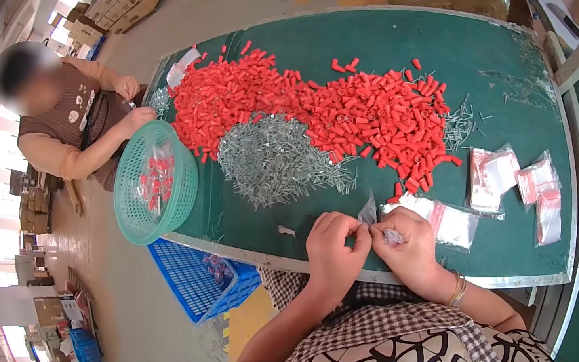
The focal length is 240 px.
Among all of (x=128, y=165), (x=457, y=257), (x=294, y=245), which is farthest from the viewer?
(x=128, y=165)

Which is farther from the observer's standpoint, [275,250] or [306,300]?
[275,250]

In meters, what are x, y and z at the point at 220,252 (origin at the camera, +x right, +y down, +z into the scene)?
(-0.142, 0.142, 0.466)

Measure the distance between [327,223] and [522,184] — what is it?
1.084ft

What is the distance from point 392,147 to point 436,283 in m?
0.215

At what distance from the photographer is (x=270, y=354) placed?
28.5cm

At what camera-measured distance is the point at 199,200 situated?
20.20 inches

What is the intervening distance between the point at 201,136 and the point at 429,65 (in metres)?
0.499

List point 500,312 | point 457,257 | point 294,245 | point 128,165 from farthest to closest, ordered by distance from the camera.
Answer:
point 128,165 → point 294,245 → point 457,257 → point 500,312

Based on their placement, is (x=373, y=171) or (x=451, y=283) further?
(x=373, y=171)

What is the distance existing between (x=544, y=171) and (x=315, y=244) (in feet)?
1.361

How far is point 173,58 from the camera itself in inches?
27.13

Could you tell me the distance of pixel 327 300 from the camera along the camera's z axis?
0.928 feet

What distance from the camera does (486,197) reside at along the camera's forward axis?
28.5 centimetres

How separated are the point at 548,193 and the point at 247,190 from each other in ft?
1.831

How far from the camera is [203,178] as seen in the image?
0.519 metres

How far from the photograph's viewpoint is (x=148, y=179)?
553 millimetres

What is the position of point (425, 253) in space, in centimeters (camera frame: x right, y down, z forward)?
(16.3, 8.7, 25.2)

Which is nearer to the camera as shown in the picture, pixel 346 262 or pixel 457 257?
pixel 346 262

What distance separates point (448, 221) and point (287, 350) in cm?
31.2

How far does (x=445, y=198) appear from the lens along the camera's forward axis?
32.6 cm

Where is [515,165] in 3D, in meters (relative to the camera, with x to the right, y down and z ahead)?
(0.367, -0.034, 0.270)

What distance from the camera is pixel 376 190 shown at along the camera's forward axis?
1.238 feet
